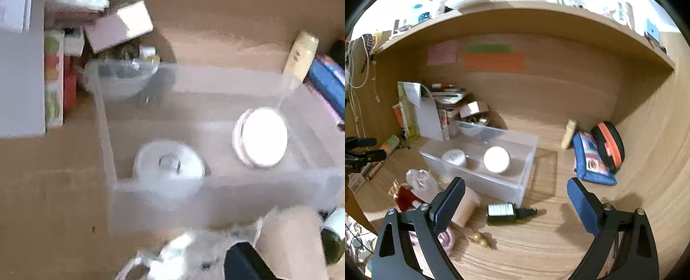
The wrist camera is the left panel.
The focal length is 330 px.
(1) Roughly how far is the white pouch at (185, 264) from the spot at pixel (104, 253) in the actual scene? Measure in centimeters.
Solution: Somewhere around 9.7 centimeters.
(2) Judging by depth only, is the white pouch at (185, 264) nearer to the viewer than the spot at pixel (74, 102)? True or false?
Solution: True.
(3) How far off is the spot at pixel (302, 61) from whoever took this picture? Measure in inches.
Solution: 19.8 inches.
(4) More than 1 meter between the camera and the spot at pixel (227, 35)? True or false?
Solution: False.
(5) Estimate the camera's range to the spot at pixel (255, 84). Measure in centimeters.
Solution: It's roughly 39.5 centimeters from the lens.
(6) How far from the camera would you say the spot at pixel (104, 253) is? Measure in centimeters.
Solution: 25.0 centimeters from the camera.
